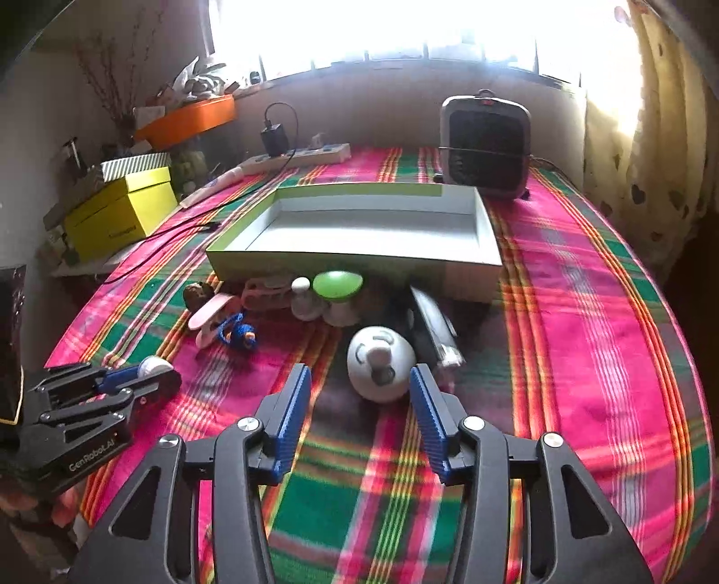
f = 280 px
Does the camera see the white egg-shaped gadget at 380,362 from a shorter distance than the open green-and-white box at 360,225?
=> Yes
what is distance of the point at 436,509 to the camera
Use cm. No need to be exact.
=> It's 10cm away.
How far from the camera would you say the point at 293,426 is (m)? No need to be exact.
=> 0.09m.
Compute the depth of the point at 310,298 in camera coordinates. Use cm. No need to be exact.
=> Estimated at 19cm.
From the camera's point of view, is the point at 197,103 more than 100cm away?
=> No
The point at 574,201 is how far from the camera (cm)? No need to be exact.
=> That's 31cm.
